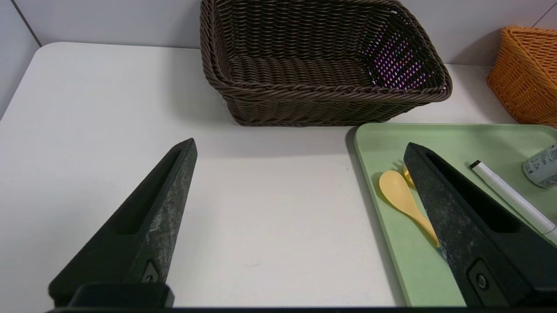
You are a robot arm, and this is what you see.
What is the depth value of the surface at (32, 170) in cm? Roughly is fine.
30 centimetres
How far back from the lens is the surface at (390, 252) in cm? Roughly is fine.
30 centimetres
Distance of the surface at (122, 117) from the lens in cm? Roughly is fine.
35 centimetres
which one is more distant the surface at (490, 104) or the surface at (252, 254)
the surface at (490, 104)
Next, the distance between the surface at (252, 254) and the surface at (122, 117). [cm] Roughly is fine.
24 centimetres
